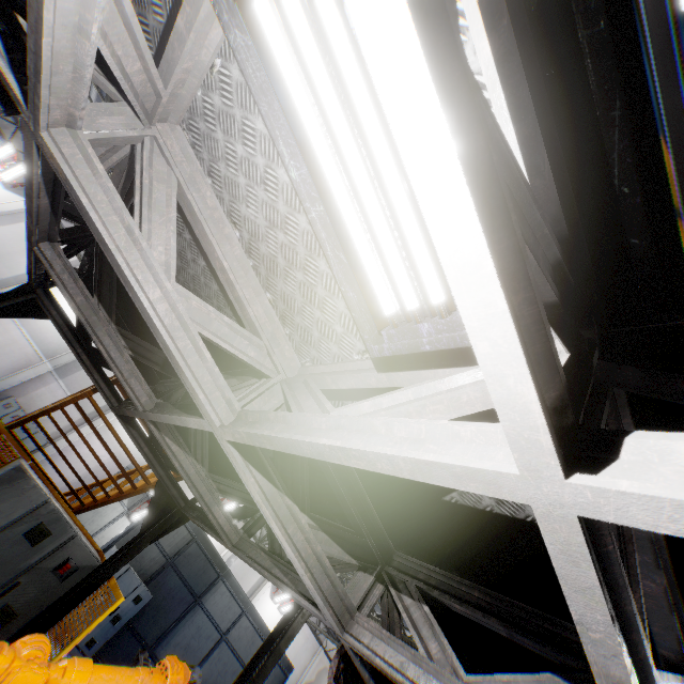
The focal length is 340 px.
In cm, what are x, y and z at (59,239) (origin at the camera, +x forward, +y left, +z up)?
(342, 283, 102)

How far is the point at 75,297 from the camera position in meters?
3.52

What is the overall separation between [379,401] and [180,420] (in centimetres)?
197

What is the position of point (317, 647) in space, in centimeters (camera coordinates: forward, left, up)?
(2697, 190, -2406)

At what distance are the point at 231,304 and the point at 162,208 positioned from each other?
0.98 m

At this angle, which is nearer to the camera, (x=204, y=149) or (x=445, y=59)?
(x=445, y=59)

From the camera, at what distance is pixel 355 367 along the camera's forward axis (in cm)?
226

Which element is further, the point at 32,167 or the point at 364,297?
the point at 32,167

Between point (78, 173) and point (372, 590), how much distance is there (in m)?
3.78

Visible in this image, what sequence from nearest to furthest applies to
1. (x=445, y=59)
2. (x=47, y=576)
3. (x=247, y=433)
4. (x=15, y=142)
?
(x=445, y=59), (x=247, y=433), (x=47, y=576), (x=15, y=142)

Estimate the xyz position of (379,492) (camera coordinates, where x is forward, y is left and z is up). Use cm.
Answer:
(291, -32, -128)

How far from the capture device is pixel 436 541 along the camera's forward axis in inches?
107

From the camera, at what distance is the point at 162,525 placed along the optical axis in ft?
17.6

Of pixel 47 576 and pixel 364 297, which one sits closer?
pixel 364 297

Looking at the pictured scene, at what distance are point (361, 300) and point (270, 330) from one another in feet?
4.13

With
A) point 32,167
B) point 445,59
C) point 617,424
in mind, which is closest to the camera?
point 445,59

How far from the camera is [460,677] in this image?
7.16ft

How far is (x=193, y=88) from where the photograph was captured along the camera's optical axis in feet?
6.69

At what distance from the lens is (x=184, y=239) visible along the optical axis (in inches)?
119

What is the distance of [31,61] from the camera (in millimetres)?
1504

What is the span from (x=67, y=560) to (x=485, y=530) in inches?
247

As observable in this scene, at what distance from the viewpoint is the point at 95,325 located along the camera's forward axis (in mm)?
3609

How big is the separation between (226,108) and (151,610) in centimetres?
1589
